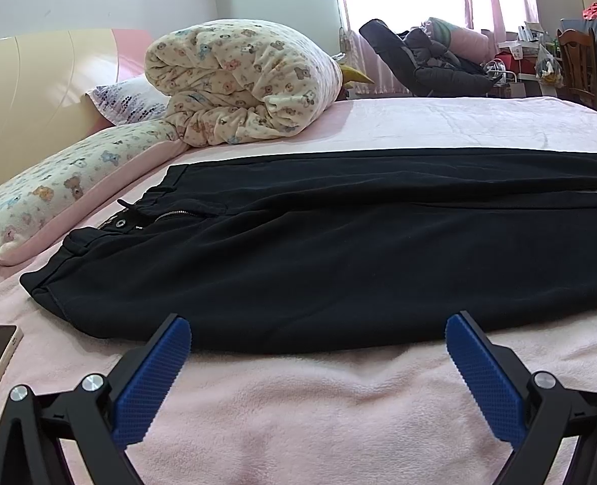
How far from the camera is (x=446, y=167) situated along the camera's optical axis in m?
0.379

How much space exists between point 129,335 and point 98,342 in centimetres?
3.9

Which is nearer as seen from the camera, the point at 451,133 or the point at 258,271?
the point at 258,271

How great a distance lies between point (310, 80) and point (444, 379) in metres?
0.707

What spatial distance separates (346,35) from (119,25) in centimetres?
167.3

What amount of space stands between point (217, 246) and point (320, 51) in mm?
836

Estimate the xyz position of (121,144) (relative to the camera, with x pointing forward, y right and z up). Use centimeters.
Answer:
(57.3, -38.8, 20.8)

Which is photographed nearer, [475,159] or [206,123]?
[475,159]

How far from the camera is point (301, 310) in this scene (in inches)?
7.81

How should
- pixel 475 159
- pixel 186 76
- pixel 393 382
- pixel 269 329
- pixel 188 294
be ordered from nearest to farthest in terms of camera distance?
pixel 393 382
pixel 269 329
pixel 188 294
pixel 475 159
pixel 186 76

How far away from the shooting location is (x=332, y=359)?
160mm

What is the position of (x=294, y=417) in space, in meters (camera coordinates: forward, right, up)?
(0.132, -0.003, -0.084)

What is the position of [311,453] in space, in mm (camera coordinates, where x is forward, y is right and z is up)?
(114, 4, -94)

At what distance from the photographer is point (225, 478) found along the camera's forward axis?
0.107 m

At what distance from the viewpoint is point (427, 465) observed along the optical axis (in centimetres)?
9.8

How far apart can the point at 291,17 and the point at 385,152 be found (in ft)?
7.490

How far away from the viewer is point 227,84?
2.365 feet

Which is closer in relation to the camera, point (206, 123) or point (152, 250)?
point (152, 250)

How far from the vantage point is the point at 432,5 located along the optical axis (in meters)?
1.693

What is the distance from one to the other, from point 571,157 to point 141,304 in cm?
62.6

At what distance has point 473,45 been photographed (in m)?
1.331

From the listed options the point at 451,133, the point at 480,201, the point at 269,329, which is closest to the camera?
the point at 269,329

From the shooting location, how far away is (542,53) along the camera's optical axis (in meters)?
1.356
